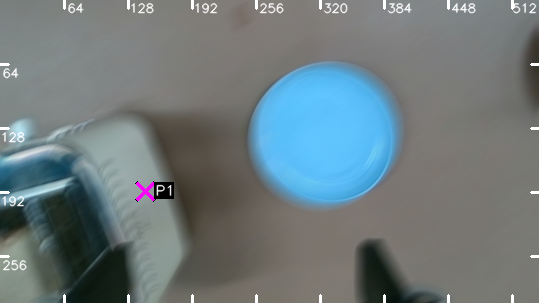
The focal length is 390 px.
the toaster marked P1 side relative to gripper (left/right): left
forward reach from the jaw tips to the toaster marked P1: 12.7 inches
